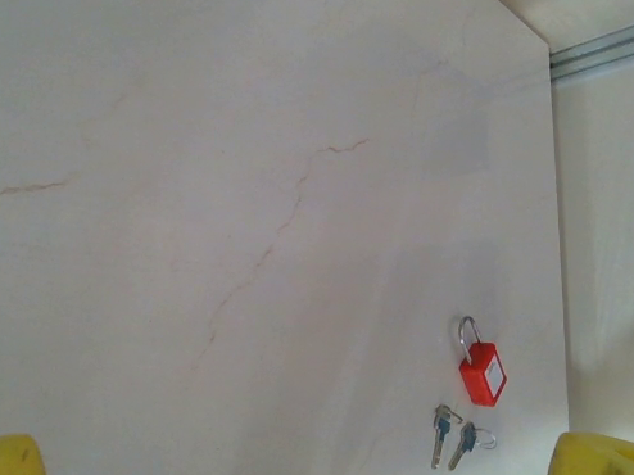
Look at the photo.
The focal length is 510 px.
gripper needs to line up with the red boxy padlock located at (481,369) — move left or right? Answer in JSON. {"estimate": "right"}
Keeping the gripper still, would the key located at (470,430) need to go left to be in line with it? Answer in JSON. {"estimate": true}
